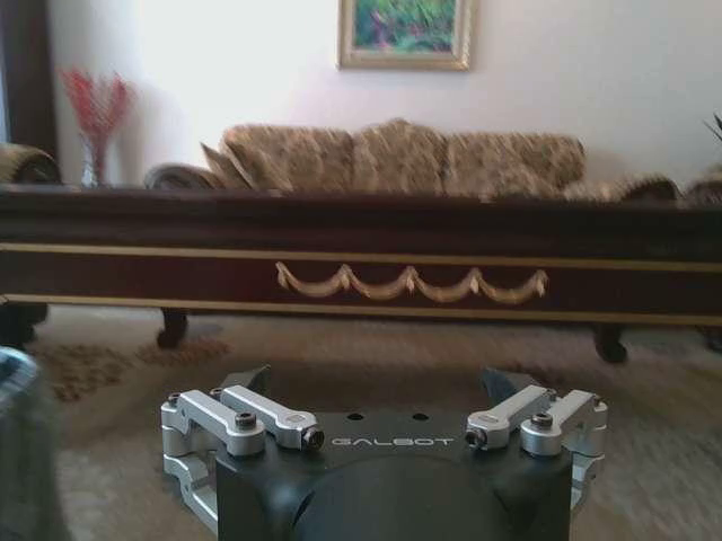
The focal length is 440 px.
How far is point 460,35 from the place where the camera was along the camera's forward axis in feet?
8.663

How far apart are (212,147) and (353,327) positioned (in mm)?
1623

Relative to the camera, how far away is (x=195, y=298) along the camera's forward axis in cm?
77.3

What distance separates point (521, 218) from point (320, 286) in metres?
0.349

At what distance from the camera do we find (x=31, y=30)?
2576 mm

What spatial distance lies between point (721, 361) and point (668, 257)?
1.147 metres

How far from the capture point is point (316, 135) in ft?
8.176

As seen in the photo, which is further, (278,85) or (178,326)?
(278,85)

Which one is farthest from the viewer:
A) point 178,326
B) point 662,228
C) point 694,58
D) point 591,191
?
point 694,58

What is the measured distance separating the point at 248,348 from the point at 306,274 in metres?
0.870

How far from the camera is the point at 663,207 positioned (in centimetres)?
67.9

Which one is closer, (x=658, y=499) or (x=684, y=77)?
(x=658, y=499)

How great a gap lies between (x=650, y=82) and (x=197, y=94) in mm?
2770

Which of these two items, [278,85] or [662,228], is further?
[278,85]

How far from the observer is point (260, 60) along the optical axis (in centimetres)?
271.6

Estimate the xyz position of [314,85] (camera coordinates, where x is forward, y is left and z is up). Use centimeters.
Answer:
(272.5, 25.5, 116.6)

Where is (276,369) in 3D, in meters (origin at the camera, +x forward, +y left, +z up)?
(1.350, 0.239, -0.293)

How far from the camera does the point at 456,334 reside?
178.4 centimetres

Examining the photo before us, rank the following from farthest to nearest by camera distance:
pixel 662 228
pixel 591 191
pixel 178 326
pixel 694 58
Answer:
1. pixel 694 58
2. pixel 591 191
3. pixel 178 326
4. pixel 662 228

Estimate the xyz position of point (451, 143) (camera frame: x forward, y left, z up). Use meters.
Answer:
(2.492, -0.544, 0.734)

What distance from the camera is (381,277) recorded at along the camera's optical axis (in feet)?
2.475

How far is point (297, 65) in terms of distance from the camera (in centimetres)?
271.3

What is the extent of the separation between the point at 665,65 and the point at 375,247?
2.887 meters
